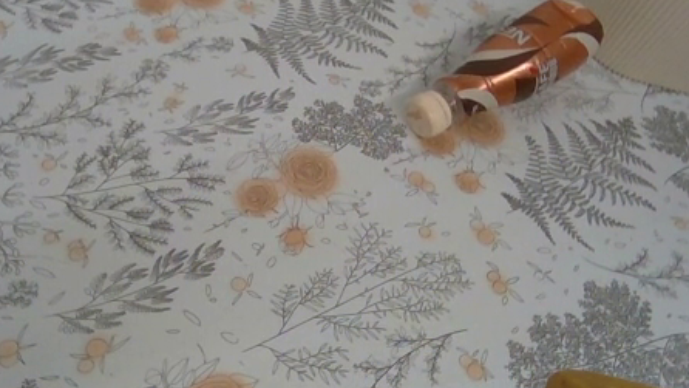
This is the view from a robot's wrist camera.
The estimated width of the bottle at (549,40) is 4.9cm.
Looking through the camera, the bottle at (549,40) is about 44.6cm away.
